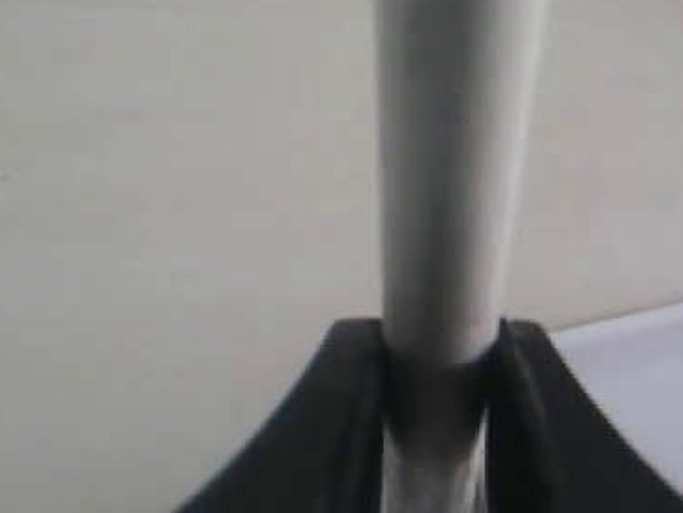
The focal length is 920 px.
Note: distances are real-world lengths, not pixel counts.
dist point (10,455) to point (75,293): 0.05 m
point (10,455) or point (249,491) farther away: point (10,455)
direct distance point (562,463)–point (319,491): 0.02 m
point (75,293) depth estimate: 0.31 m
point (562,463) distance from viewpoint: 0.08 m
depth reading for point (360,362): 0.10 m
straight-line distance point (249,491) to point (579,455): 0.03 m
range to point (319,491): 0.08 m
